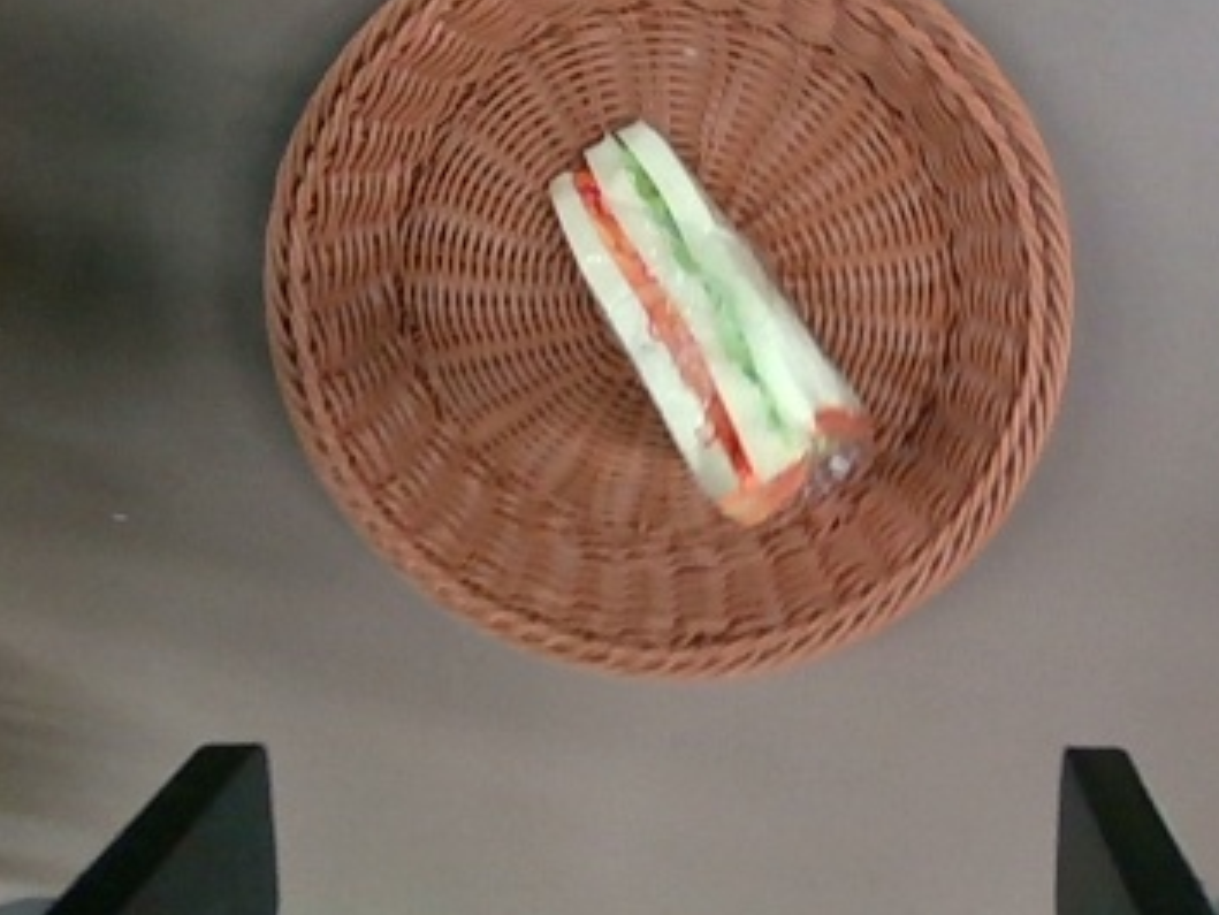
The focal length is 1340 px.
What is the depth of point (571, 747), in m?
0.600
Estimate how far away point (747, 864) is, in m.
0.615
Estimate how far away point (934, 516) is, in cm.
51.6
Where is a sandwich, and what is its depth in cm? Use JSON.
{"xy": [771, 429], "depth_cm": 42.5}
